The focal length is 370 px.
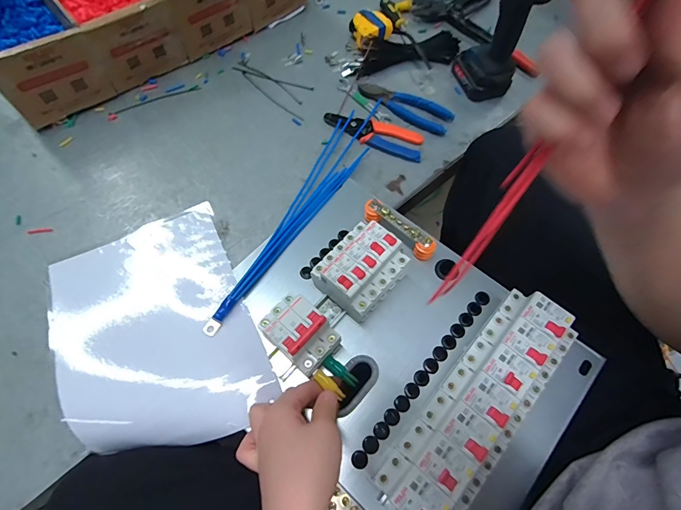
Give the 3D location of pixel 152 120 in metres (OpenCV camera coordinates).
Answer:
(-0.300, -0.215, 0.591)

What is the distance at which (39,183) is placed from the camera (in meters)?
0.540

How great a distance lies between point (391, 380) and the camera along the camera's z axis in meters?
0.419

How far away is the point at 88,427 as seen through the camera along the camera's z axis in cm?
39.5

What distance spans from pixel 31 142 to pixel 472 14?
810 millimetres

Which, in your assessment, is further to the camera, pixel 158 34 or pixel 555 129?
pixel 158 34

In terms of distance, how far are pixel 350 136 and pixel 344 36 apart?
0.805ft

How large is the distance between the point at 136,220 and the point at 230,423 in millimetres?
308

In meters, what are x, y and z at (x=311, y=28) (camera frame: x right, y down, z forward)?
(-0.056, -0.432, 0.704)

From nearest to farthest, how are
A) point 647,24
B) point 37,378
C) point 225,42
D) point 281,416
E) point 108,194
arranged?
1. point 647,24
2. point 281,416
3. point 37,378
4. point 108,194
5. point 225,42

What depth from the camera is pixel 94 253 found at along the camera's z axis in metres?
0.481

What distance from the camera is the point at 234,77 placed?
637 mm

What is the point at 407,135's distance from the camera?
0.594 meters

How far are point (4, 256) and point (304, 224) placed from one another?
39.8cm

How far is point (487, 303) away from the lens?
0.459 meters

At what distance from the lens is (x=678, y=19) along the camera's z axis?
0.172 metres

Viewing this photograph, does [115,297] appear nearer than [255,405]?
No

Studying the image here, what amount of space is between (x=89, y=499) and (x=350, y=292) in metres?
0.320

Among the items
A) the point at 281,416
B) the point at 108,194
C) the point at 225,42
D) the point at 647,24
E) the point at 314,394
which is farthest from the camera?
the point at 225,42

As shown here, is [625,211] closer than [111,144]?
Yes

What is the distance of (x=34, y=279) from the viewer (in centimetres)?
47.8

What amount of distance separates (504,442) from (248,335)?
29.3 centimetres

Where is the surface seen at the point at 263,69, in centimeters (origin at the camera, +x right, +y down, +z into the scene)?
(-13.4, -32.4, 64.5)
